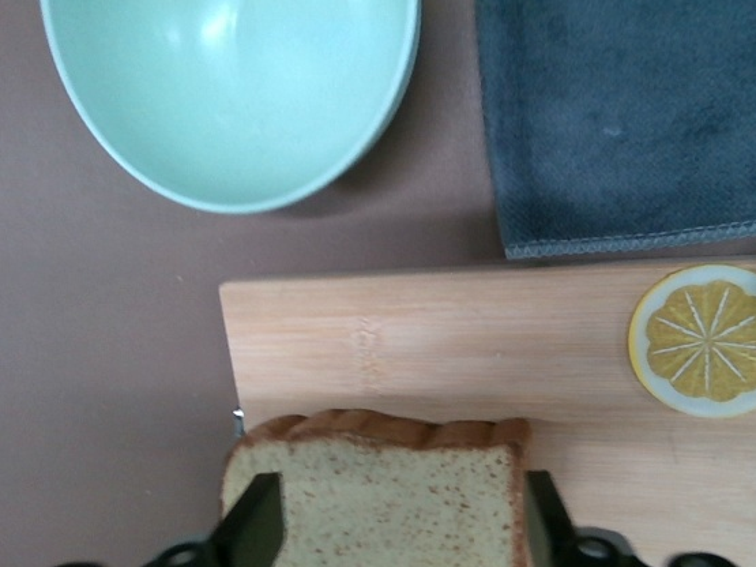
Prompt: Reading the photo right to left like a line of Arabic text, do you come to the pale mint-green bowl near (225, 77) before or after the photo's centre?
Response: After

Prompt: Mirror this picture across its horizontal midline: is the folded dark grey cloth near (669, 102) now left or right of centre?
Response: Right

